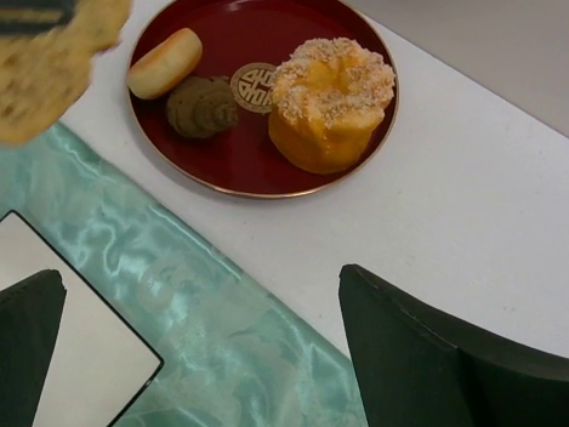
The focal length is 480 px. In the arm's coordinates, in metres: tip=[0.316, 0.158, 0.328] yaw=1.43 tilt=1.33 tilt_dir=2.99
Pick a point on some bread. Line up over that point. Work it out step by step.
Bread: at (157, 73)
Going straight down, the gripper lands at: (202, 390)
Error right in the picture ≈ -0.046 m
Error up in the picture ≈ 0.288 m
Picture right, in the arm's axes = (cos(yaw), sin(yaw)) = (cos(1.43), sin(1.43)) = (0.140, 0.990)
Picture up, in the arm's axes = (-sin(yaw), cos(yaw)) = (-0.990, 0.140)
Move = error right × picture right + error up × picture up = -0.046 × (0.140, 0.990) + 0.288 × (-0.990, 0.140) = (-0.292, -0.005) m
New position = tip + move = (0.316, 0.158) + (-0.292, -0.005) = (0.024, 0.153) m
Length of the move = √((-0.292)² + (-0.005)²) = 0.292 m
Already lined up (within 0.02 m)? 0.292 ≥ 0.02, so no
